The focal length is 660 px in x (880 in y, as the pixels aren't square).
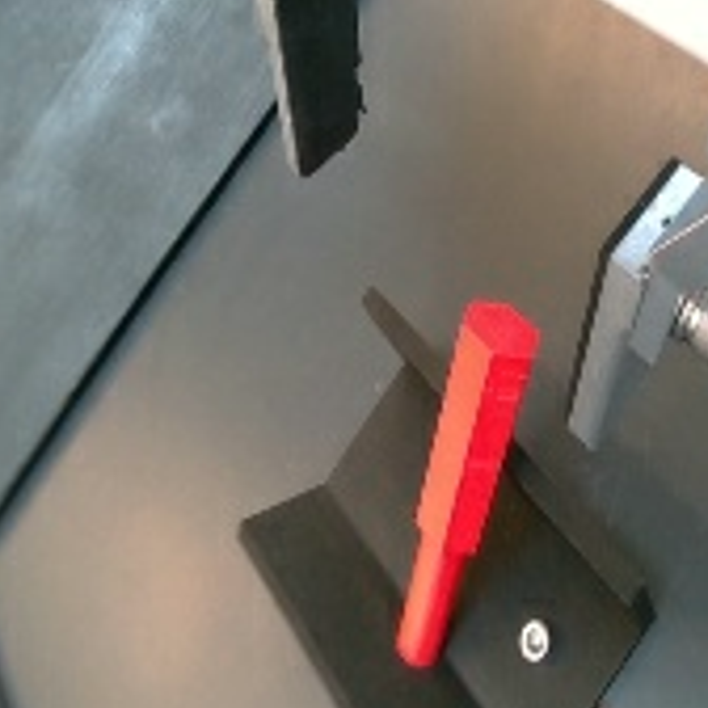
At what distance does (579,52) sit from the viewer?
285mm

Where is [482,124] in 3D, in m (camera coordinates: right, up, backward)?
(0.059, 0.078, -0.299)

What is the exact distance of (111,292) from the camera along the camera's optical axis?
0.360 m

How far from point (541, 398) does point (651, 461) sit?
4.4 centimetres

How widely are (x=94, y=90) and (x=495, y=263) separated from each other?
0.716 feet

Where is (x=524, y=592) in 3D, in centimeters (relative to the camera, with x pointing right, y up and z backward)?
(5.9, -6.2, -22.1)

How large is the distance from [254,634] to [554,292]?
0.162 metres

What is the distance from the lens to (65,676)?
1.040 feet

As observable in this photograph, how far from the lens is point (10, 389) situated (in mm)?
361

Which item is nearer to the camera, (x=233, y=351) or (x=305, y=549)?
(x=305, y=549)

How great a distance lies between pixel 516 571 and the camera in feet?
0.739

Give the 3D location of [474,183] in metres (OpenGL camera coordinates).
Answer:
(0.054, 0.057, -0.291)

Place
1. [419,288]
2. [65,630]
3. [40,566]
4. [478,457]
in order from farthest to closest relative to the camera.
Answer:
1. [40,566]
2. [65,630]
3. [419,288]
4. [478,457]

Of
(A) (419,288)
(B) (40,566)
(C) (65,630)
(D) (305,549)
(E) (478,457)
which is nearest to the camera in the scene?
(E) (478,457)

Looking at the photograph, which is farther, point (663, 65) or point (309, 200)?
point (309, 200)

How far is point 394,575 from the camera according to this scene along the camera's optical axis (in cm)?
24.6

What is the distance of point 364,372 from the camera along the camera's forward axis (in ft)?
0.946

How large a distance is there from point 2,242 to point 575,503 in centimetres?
30.7

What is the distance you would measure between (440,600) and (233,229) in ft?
0.661

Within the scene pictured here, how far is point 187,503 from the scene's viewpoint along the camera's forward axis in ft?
1.027

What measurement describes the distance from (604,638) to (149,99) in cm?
29.2

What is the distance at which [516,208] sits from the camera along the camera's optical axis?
0.277 m

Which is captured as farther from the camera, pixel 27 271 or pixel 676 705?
pixel 27 271
